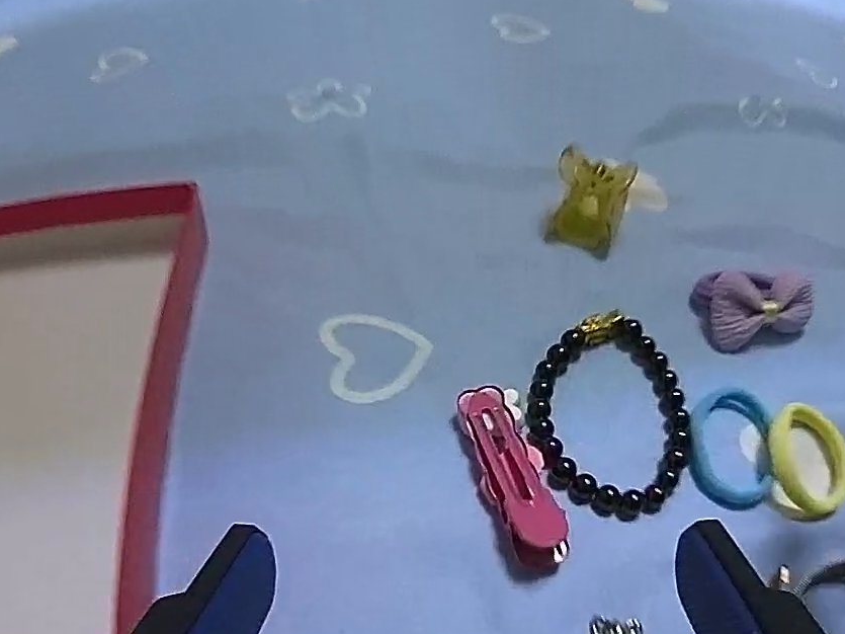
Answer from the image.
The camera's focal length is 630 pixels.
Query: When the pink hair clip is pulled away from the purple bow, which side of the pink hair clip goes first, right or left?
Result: Left
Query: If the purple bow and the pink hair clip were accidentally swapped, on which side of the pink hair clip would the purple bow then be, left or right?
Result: Left
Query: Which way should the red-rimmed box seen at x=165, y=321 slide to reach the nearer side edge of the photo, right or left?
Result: Left
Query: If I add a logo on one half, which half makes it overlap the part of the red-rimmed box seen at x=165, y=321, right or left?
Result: Left
